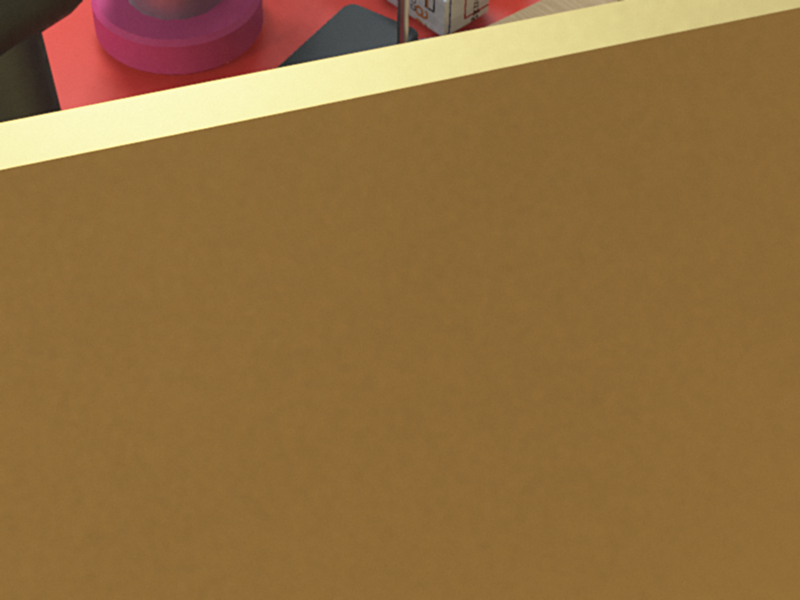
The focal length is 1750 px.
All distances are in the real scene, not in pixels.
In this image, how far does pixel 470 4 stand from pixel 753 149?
0.827 meters

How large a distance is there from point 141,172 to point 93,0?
35.50 inches

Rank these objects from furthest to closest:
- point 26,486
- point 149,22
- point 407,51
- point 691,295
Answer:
point 149,22
point 691,295
point 26,486
point 407,51

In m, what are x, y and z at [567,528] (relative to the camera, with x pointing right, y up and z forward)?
(0.071, -0.097, 0.740)

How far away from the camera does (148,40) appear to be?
1352 mm

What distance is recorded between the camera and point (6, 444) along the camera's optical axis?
0.590 metres

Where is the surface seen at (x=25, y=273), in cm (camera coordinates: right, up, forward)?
(-11.5, 0.8, 53.6)

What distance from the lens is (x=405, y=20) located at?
4.357ft

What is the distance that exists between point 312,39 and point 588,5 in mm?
228

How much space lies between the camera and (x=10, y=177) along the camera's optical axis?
507 millimetres

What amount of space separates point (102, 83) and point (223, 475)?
783mm

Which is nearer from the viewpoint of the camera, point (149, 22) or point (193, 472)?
point (193, 472)

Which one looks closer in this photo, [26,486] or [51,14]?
[26,486]

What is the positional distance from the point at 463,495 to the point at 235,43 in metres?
0.749

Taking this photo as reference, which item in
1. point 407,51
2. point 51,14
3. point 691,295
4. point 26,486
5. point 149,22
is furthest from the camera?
point 149,22

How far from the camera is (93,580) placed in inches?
25.99

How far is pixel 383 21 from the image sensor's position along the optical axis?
1.407 meters

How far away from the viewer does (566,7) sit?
55.94 inches

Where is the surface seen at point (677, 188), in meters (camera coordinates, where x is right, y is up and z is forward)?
(0.096, 0.039, 0.605)

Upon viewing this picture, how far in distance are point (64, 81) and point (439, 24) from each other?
300 mm

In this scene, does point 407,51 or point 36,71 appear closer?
point 407,51

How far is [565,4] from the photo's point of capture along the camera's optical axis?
142.4cm

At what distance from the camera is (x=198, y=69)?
137.1 cm
